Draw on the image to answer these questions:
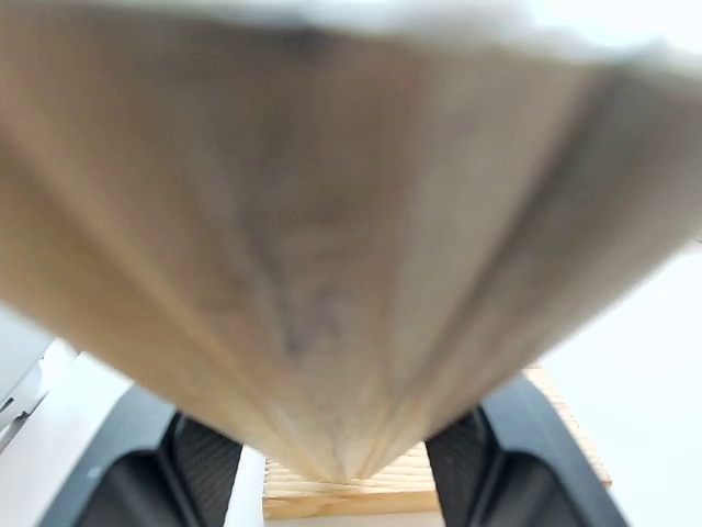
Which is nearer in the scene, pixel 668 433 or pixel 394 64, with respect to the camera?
pixel 394 64

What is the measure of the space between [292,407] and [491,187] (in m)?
0.052

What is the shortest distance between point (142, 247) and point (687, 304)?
0.605m

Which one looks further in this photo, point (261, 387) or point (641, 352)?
point (641, 352)

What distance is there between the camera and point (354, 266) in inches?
1.87

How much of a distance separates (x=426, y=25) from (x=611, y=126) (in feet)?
0.085

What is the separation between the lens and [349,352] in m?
0.057

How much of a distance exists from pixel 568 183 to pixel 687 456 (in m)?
0.374

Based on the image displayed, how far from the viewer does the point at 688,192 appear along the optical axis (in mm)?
44

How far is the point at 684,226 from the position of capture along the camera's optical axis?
47mm

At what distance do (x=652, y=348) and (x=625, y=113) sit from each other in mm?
449

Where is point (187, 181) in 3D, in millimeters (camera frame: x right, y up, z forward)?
(-19, 12, 41)

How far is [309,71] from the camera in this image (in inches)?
1.48

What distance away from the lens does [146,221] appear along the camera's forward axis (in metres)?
0.043

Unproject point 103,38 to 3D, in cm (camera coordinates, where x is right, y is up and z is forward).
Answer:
(-2.6, 2.7, 3.6)

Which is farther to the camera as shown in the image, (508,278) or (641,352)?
(641,352)

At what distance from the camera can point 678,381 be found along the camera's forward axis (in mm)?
326

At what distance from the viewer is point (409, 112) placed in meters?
0.039

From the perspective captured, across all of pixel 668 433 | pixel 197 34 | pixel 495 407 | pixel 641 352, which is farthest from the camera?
pixel 641 352

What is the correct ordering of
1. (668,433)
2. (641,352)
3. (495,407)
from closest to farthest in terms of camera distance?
1. (495,407)
2. (668,433)
3. (641,352)

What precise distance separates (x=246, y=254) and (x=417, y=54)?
1.26 inches

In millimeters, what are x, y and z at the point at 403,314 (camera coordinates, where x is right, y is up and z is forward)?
(10, -5, 52)

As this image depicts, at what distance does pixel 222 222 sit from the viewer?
44 millimetres
